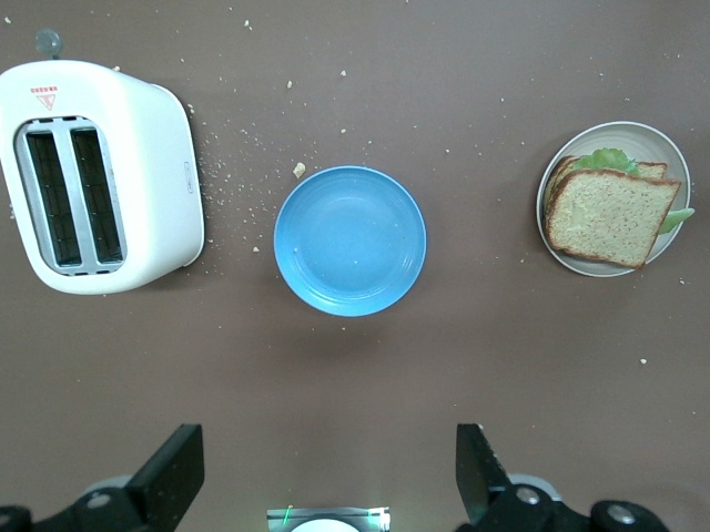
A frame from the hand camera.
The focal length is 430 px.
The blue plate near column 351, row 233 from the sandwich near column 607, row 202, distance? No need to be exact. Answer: 316 mm.
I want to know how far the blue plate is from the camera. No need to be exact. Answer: 574 mm.
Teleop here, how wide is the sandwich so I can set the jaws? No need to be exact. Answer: 175 mm.
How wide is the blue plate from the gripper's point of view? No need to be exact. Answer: 197 mm.
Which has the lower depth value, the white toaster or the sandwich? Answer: The white toaster.
